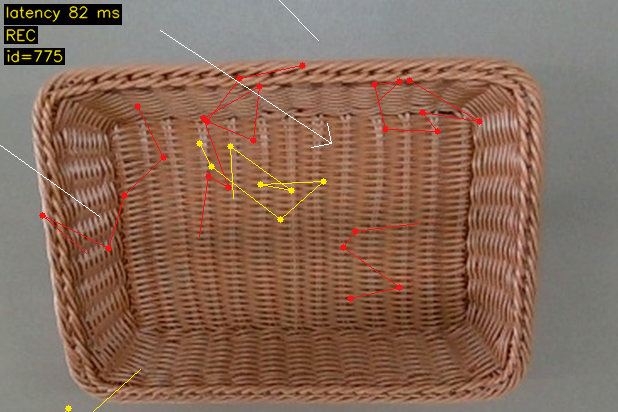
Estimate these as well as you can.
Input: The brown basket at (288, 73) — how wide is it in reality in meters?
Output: Around 0.24 m.
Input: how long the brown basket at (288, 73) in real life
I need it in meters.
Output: Around 0.35 m.
